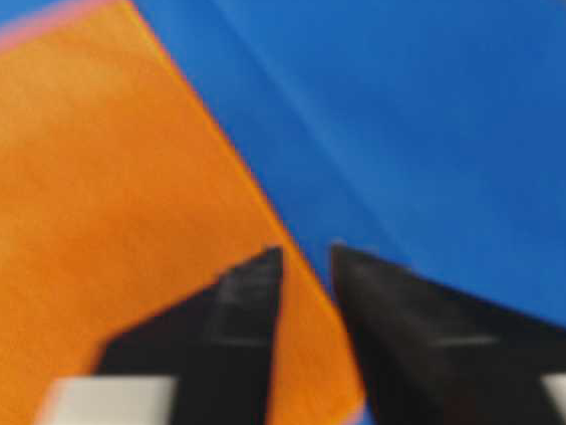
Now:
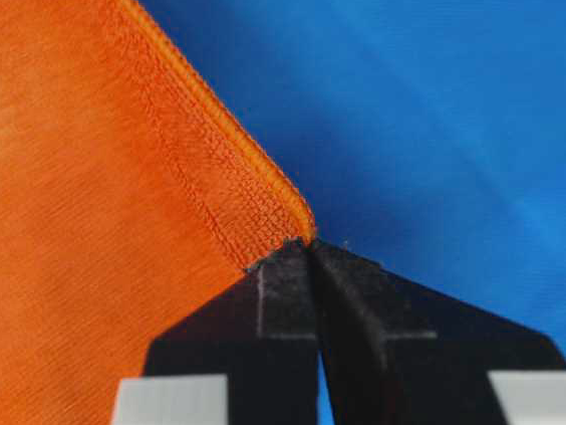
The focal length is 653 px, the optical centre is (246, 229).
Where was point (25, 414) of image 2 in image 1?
out of view
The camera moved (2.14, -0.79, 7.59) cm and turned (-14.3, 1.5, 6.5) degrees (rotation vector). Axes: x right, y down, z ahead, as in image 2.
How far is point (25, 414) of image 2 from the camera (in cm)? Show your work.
Same point in image 1: out of view, so can't triangulate
Estimated depth ≈ 18.8 cm
